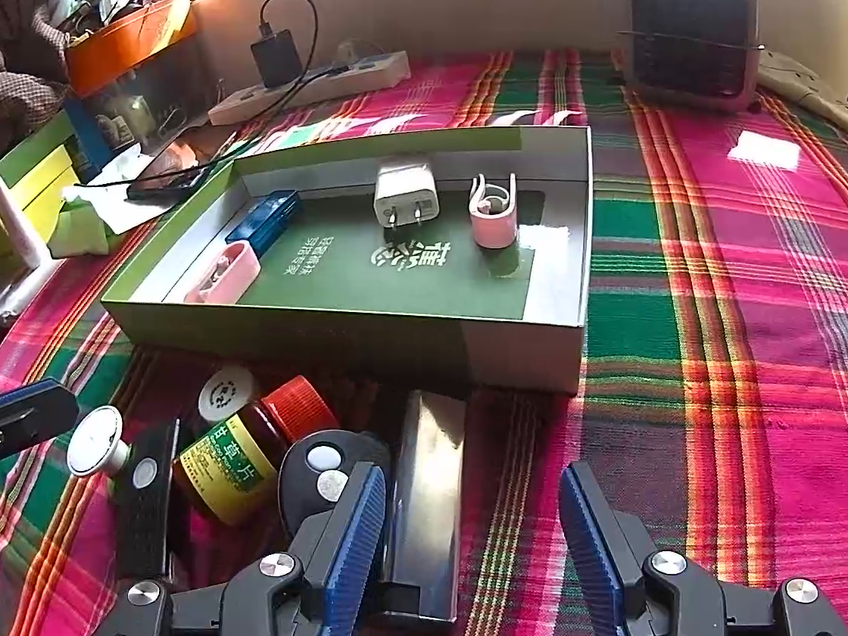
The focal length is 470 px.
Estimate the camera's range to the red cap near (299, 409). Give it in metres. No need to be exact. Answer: Looks like 0.14 m.
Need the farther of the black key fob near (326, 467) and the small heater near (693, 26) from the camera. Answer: The small heater sits farther back.
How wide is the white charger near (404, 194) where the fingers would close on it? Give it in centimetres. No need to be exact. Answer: My estimate is 3 cm.
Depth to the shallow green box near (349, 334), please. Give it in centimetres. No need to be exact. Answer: Looks like 16 cm.
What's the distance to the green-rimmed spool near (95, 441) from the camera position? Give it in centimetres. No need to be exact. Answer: It's about 14 cm away.
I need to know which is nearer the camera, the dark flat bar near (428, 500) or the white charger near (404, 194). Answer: Going with the dark flat bar.
